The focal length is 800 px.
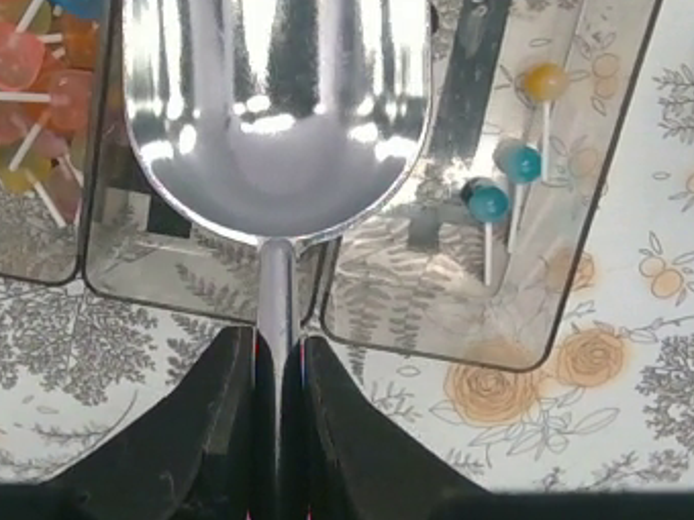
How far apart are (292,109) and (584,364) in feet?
0.819

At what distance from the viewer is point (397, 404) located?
346 millimetres

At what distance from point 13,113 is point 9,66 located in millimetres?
18

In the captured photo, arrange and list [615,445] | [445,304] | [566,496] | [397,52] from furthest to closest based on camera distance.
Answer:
[615,445], [445,304], [397,52], [566,496]

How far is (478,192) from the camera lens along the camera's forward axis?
30.6 cm

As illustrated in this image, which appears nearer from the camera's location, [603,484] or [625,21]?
[625,21]

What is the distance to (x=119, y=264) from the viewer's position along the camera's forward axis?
0.321 m

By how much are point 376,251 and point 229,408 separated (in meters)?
0.222

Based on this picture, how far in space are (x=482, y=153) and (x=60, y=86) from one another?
158 millimetres

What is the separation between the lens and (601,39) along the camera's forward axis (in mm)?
299

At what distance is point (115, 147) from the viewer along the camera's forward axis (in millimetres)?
302

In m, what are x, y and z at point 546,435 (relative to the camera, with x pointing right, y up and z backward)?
(0.085, -0.075, -0.353)

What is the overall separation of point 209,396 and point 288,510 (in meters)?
0.023

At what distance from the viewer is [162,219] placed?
1.032ft

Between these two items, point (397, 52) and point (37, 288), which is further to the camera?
point (37, 288)

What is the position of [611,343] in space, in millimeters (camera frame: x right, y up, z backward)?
(108, -34, -340)

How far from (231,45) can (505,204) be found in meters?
0.199

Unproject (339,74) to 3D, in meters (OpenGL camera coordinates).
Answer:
(-0.001, 0.030, -0.128)

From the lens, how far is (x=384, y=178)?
0.431ft

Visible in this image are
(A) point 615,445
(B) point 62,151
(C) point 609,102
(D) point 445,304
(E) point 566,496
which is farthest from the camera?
(A) point 615,445

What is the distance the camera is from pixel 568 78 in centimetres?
30.1

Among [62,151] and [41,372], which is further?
[41,372]

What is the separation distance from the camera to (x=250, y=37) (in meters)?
0.125
